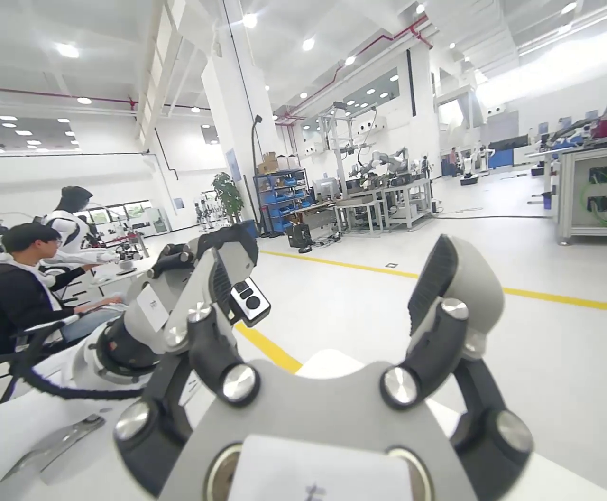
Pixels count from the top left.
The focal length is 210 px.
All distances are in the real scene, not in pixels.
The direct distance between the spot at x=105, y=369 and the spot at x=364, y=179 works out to 4.44 meters.
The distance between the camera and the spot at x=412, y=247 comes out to 2.99 meters.
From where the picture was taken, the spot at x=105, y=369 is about 0.21 meters away.
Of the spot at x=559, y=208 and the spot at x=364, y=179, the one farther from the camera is the spot at x=364, y=179.
